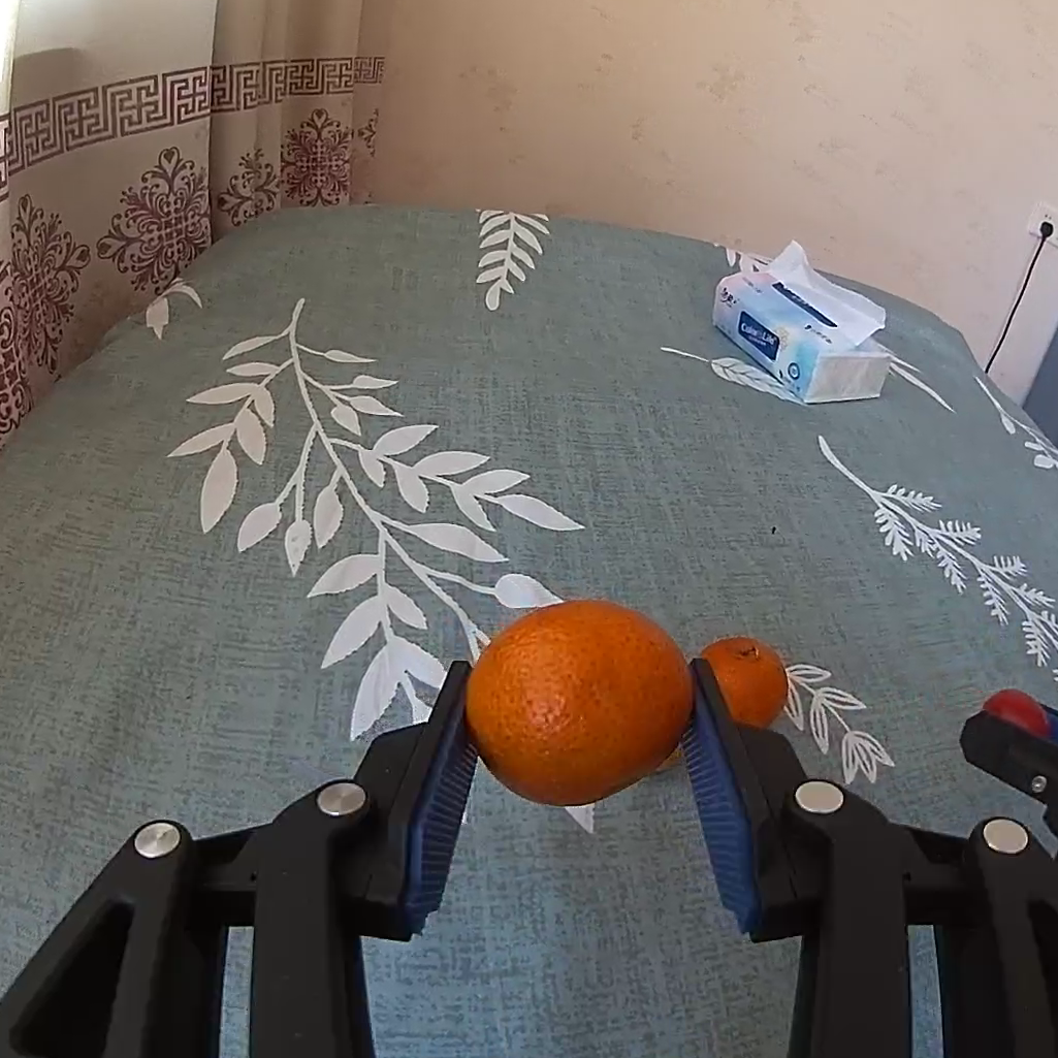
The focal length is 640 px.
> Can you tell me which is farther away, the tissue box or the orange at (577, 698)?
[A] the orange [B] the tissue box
B
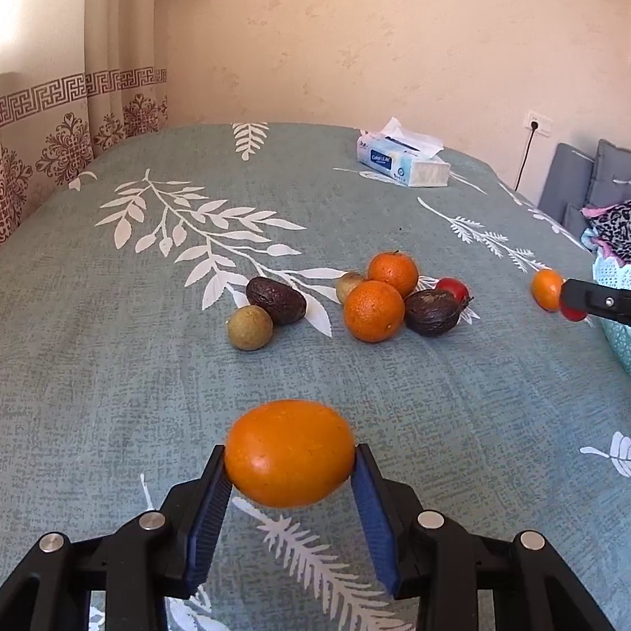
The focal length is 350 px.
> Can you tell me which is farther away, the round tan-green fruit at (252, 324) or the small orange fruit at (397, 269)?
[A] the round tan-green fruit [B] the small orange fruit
B
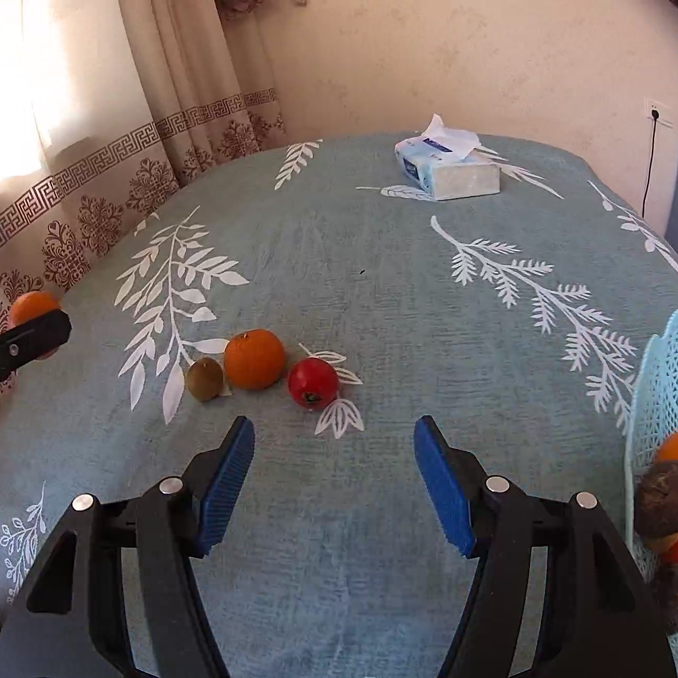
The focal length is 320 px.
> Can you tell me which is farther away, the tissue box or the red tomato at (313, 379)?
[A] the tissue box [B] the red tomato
A
